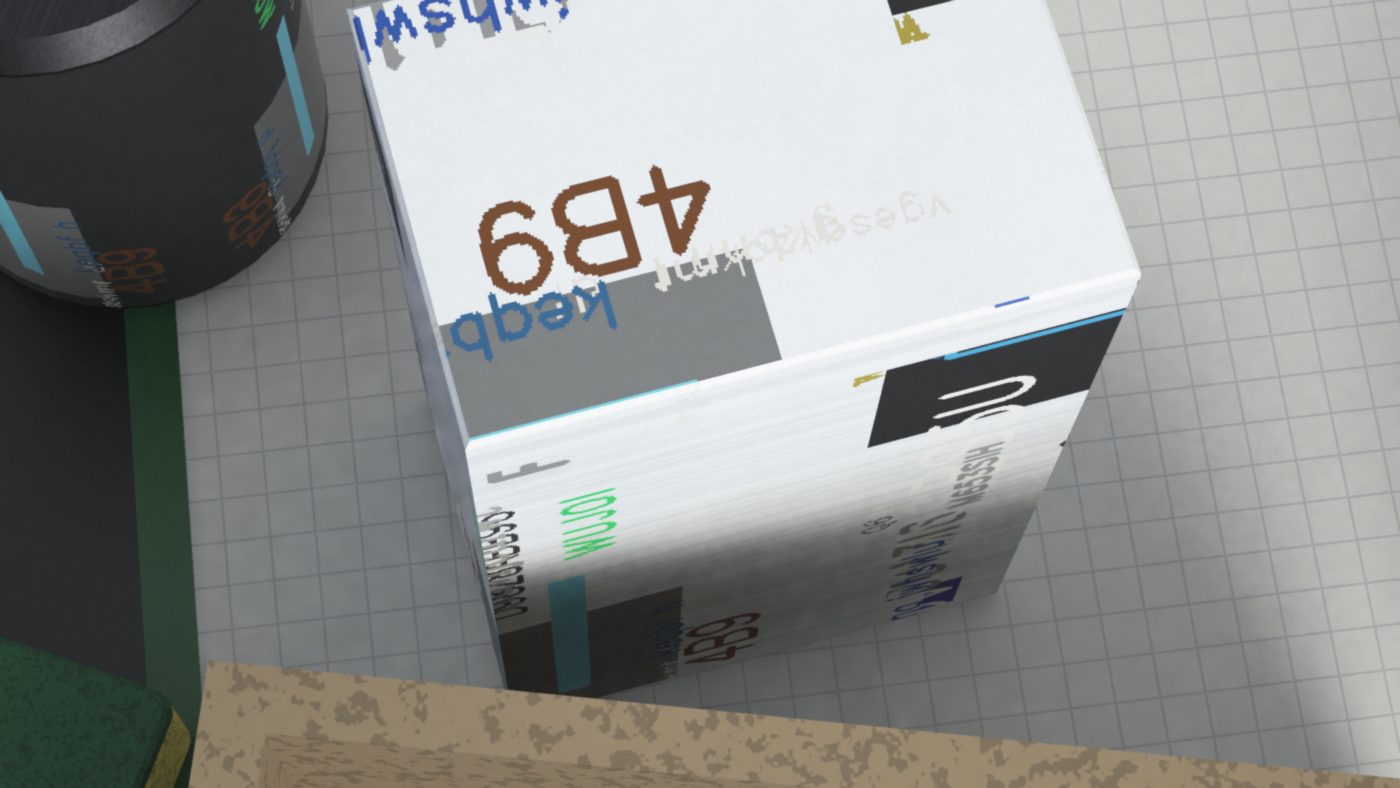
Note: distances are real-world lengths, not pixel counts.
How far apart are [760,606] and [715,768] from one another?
0.093 m

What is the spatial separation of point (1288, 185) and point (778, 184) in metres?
0.205

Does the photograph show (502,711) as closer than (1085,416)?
Yes

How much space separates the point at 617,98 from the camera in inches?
15.35

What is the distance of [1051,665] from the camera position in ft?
1.750

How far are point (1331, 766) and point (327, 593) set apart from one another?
0.595ft

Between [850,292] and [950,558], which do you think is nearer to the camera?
[850,292]

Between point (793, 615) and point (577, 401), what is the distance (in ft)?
0.464

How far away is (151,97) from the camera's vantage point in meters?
0.469

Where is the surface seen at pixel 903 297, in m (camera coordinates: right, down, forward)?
(0.026, -0.012, 0.382)

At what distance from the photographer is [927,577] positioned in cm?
51.0

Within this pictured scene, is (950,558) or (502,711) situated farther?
(950,558)

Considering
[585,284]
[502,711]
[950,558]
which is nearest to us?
[585,284]

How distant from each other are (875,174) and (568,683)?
0.500 feet

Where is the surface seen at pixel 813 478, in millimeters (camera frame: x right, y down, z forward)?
(16, 12, 432)

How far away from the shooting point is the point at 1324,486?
1.789ft

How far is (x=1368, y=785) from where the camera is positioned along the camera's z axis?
0.406m

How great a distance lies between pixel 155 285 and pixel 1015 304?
208 mm

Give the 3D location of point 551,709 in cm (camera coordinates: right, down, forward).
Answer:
(-2.0, 4.3, 40.7)

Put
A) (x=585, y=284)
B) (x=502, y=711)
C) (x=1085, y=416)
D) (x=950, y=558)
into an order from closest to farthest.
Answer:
1. (x=585, y=284)
2. (x=502, y=711)
3. (x=950, y=558)
4. (x=1085, y=416)

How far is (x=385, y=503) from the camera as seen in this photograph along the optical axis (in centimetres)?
54.0

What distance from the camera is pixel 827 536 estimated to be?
1.527 feet

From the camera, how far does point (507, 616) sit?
1.499ft
